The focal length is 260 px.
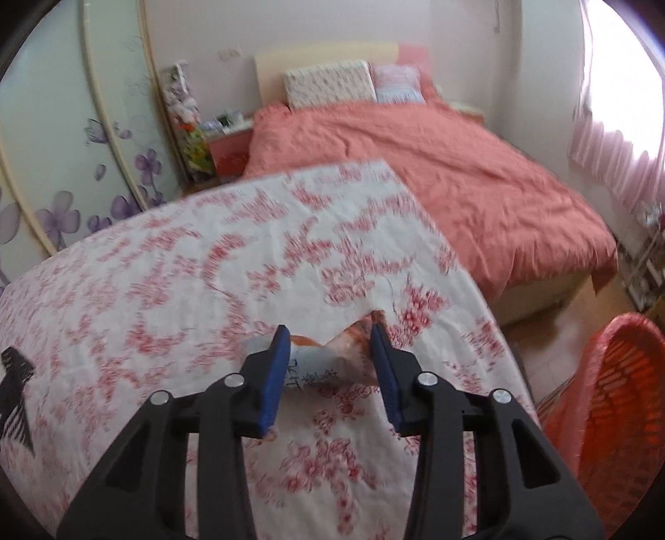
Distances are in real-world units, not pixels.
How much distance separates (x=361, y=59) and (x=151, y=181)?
192.4 cm

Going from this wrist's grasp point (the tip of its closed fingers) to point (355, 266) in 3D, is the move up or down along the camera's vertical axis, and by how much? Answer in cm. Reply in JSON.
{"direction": "up", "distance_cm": 4.1}

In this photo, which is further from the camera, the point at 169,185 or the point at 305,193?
the point at 169,185

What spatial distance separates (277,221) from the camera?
0.803ft

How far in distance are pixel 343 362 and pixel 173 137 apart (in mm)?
2501

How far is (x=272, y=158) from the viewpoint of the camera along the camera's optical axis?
40.69 inches

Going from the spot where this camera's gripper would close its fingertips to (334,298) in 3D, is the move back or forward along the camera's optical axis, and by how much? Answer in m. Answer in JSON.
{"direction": "forward", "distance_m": 0.047}

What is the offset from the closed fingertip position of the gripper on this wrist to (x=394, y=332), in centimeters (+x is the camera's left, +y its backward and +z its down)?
(-3.8, -2.5, 0.2)

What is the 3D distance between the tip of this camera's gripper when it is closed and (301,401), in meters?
0.040

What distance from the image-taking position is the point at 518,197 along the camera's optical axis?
0.684m

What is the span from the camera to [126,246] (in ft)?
0.840

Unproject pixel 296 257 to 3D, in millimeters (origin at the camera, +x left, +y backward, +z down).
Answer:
(29, -208, -12)

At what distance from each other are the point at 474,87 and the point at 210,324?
298.6cm

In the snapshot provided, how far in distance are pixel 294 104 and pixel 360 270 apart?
1.897 metres

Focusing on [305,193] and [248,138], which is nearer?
[305,193]

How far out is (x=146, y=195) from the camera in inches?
56.46

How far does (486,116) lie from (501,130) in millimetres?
305

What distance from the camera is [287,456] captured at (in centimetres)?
10.7

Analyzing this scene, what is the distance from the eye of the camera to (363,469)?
0.100 meters

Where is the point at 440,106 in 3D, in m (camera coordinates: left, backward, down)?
(-0.869, -1.587, -1.318)

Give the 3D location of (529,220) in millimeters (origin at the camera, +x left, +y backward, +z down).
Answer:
(-595, -587, -152)

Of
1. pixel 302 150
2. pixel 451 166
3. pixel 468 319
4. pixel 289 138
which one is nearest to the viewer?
pixel 468 319

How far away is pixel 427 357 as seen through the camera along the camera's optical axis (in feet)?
0.459

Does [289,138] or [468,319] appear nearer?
[468,319]

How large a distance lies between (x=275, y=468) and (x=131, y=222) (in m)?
0.383

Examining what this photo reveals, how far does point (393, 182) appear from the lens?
0.280 m

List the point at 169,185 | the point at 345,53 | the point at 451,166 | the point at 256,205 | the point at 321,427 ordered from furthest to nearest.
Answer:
the point at 169,185
the point at 345,53
the point at 451,166
the point at 256,205
the point at 321,427
